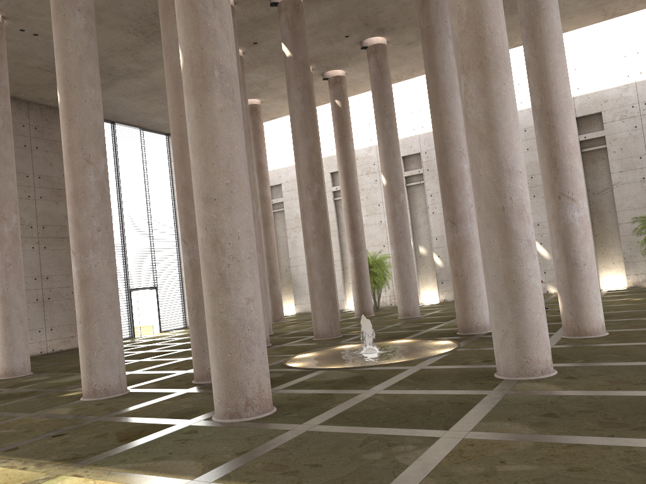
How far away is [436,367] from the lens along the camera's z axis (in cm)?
972

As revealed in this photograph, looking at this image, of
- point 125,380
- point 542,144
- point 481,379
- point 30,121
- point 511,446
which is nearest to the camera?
point 511,446

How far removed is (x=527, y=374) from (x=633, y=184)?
1809 cm

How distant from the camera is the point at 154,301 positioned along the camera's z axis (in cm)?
2779

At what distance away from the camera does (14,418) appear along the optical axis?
939cm

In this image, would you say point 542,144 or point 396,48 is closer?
point 542,144

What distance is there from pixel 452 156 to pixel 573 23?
12.0m

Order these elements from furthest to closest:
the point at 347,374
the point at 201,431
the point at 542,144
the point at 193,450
the point at 542,144 → the point at 347,374 → the point at 201,431 → the point at 193,450

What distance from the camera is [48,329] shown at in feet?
74.8

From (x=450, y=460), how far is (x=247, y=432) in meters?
2.71

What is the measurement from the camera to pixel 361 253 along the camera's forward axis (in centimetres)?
2335

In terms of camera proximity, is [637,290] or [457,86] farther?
[637,290]

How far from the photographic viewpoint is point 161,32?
11.5 m

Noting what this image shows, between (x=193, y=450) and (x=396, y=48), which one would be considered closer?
(x=193, y=450)

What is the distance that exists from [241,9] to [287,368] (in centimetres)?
1189

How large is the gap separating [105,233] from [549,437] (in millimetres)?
8547

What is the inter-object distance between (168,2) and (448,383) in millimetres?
9054

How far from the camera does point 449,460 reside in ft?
16.4

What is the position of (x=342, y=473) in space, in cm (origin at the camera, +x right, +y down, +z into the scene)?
(17, 206, 496)

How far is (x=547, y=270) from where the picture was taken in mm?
24323

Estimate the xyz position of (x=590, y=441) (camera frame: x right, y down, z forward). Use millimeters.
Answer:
(2419, 1808, 5066)

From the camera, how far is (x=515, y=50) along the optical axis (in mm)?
25210

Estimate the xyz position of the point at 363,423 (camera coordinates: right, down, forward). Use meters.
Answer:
(0.48, 2.13, 6.57)
